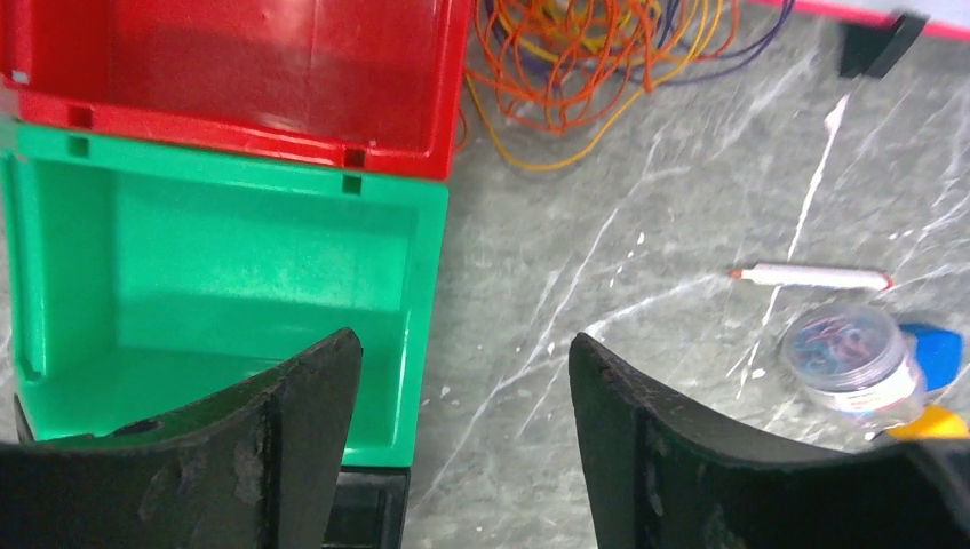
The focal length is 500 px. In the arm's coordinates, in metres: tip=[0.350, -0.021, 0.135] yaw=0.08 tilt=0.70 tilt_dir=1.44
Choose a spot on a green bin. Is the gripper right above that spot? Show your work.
Green bin: at (200, 257)
Where the gripper would land: (433, 263)
Error right in the image ≈ -0.119 m
Error up in the image ≈ 0.006 m
Image right, in the arm's axes = (cos(yaw), sin(yaw)) = (cos(0.08), sin(0.08)) = (0.997, 0.080)
Image up, in the arm's axes = (-sin(yaw), cos(yaw)) = (-0.080, 0.997)
Move = error right × image right + error up × image up = -0.119 × (0.997, 0.080) + 0.006 × (-0.080, 0.997) = (-0.119, -0.004) m
Goal = tip + move = (0.350, -0.021) + (-0.119, -0.004) = (0.231, -0.025) m
Distance to move = √((-0.119)² + (-0.004)²) = 0.119 m
Lined up (within 0.02 m)? 0.119 ≥ 0.02, so no
